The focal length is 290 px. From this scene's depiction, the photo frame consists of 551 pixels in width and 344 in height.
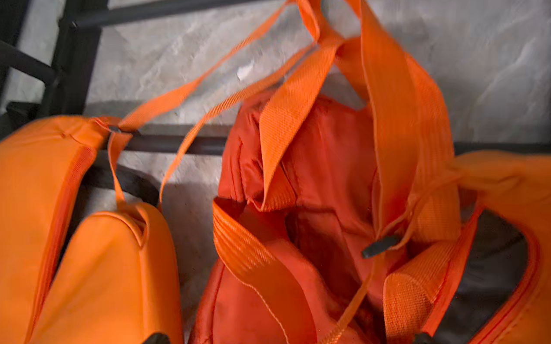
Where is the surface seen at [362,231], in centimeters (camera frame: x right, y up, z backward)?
(5.9, -3.8, -19.5)

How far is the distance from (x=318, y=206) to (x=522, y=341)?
13.4 centimetres

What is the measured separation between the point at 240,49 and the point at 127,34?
0.628 ft

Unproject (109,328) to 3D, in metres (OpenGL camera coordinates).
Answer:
(-0.123, -0.108, -0.216)

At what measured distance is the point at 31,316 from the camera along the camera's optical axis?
316 mm

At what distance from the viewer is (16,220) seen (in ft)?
1.080

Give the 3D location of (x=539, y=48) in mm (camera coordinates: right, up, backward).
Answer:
(204, 89, -223)

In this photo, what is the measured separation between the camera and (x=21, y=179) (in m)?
0.335

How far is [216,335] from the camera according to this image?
0.625 ft

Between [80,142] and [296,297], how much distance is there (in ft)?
0.962

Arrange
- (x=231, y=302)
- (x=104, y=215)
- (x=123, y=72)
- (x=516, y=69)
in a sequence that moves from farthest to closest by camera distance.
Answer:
(x=123, y=72) → (x=104, y=215) → (x=516, y=69) → (x=231, y=302)

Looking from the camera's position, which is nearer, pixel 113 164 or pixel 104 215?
pixel 104 215

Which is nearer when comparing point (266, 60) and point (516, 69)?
point (516, 69)

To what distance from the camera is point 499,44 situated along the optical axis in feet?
0.767

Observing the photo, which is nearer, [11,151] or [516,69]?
[516,69]

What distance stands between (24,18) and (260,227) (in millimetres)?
611

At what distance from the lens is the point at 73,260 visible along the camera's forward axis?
307 mm

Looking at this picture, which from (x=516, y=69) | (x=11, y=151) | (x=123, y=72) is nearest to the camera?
(x=516, y=69)

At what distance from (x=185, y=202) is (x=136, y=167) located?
0.278 ft

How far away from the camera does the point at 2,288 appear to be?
32.2cm

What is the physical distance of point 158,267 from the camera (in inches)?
9.09

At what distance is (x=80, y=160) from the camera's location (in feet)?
1.077

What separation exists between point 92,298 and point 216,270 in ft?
0.375
